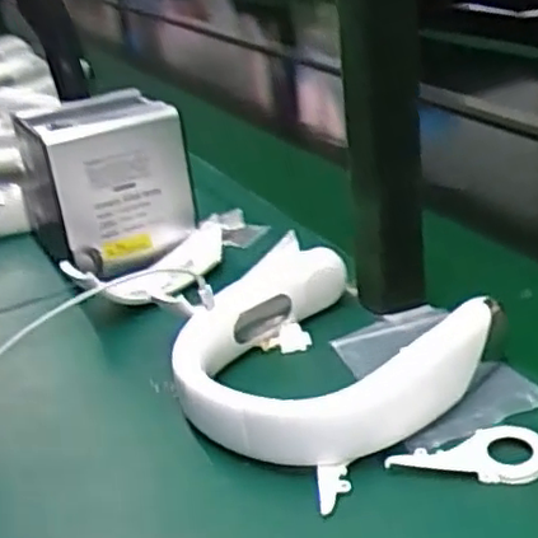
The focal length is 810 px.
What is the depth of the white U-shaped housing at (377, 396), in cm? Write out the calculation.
Edges: (188, 318), (452, 406)
Real size ~ 19.2 cm
Size in pixels = sqrt((452 - 188)**2 + (406 - 318)**2) = 278 px
Distance from the camera = focal length * real size / size in pixels = 810 * 19.2 / 278 = 55.9 cm
